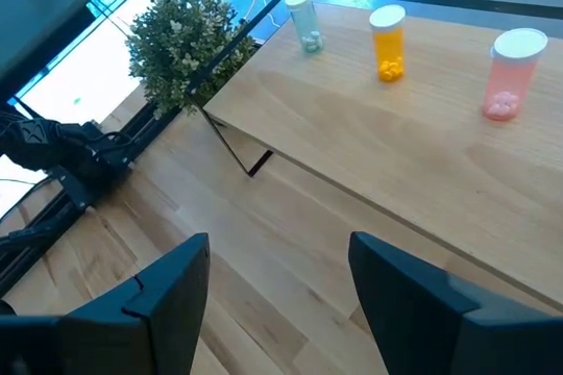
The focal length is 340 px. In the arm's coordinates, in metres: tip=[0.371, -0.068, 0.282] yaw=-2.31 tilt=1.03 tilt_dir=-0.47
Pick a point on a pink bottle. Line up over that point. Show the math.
Pink bottle: pixel (520, 43)
Where the gripper would land: (361, 333)
Error right in the image ≈ 0.133 m
Error up in the image ≈ 0.144 m
Image right, in the arm's axes = (cos(yaw), sin(yaw)) = (cos(-2.31), sin(-2.31)) = (-0.674, -0.739)
Image up, in the arm's axes = (-sin(yaw), cos(yaw)) = (0.739, -0.674)
Move = error right · image right + error up · image up = 0.133 · (-0.674, -0.739) + 0.144 · (0.739, -0.674) = (0.017, -0.195) m
New position = tip + move = (0.371, -0.068) + (0.017, -0.195) = (0.388, -0.263) m
Distance to move = √(0.017² + (-0.195)²) = 0.196 m
Lined up before the move (within 0.02 m)? 0.196 ≥ 0.02, so no
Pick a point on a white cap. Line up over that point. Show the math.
White cap: pixel (386, 20)
Where the gripper would land: (361, 333)
Error right in the image ≈ 0.068 m
Error up in the image ≈ 0.210 m
Image right, in the arm's axes = (cos(yaw), sin(yaw)) = (cos(-2.31), sin(-2.31)) = (-0.674, -0.739)
Image up, in the arm's axes = (-sin(yaw), cos(yaw)) = (0.739, -0.674)
Move = error right · image right + error up · image up = 0.068 · (-0.674, -0.739) + 0.210 · (0.739, -0.674) = (0.109, -0.192) m
New position = tip + move = (0.371, -0.068) + (0.109, -0.192) = (0.480, -0.260) m
Distance to move = √(0.109² + (-0.192)²) = 0.221 m
Lined up before the move (within 0.02 m)? 0.221 ≥ 0.02, so no
